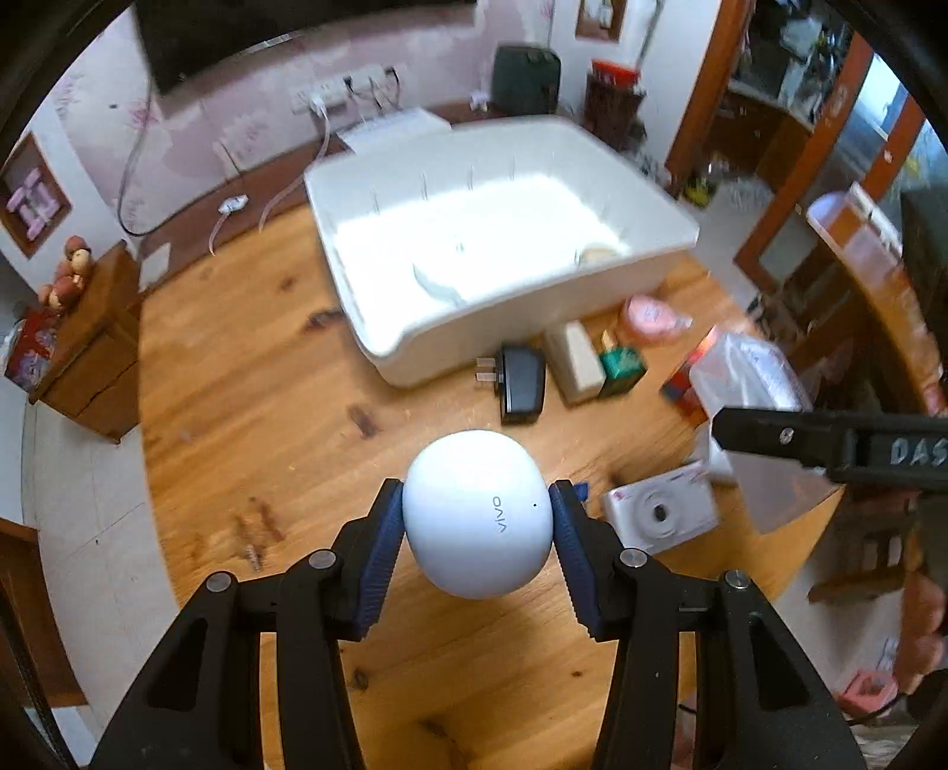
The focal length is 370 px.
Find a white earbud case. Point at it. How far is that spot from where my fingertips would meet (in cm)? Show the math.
Where the fingertips would meet: pixel (474, 490), depth: about 13.1 cm
White earbud case: pixel (477, 512), depth: about 9.9 cm
Forward = object depth - fingertip depth = 9.9 - 13.1 = -3.2 cm
Right of the fingertips: about 0.1 cm
Down from the fingertips: about -0.2 cm
Straight-line distance = sqrt(forward^2 + right^2 + down^2) = sqrt((-3.2)^2 + 0.1^2 + (-0.2)^2) = 3.2 cm
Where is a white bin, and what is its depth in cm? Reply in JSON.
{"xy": [504, 236], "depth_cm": 35.3}
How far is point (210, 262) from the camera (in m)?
0.337
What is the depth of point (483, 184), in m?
0.389
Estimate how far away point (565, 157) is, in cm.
36.9
